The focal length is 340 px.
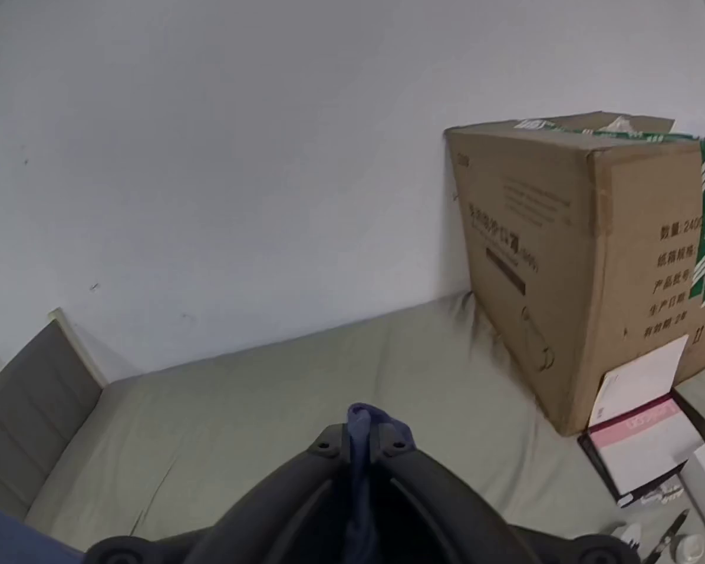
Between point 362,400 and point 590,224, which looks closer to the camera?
point 590,224

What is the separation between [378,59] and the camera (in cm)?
74.8

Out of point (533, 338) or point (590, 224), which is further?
point (533, 338)

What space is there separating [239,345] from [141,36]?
104.2 cm

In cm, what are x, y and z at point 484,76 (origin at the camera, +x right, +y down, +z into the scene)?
(35.9, -56.3, 75.9)

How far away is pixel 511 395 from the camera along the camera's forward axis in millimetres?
624

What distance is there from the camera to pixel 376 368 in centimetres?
83.0

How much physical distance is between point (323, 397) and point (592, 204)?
0.69 m

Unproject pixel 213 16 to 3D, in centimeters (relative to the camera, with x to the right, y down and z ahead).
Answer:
(-37.6, -71.7, 66.7)

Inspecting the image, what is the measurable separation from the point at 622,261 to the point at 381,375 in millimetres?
593

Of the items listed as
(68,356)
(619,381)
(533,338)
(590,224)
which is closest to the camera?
(590,224)

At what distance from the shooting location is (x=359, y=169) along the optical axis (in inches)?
34.53

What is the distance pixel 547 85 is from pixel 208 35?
0.96 meters

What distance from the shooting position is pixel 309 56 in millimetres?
740

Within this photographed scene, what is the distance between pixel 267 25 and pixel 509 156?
0.69 meters

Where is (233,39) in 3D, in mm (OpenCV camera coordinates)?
(-317, -645, 704)

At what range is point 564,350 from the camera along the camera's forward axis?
1.535ft

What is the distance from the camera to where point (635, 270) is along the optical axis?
345 millimetres

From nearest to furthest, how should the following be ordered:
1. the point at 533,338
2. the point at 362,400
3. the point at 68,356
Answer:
1. the point at 533,338
2. the point at 362,400
3. the point at 68,356

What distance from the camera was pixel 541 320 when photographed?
0.54m

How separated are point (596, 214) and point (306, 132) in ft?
2.37

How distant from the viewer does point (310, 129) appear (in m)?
0.83

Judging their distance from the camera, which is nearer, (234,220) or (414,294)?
(234,220)
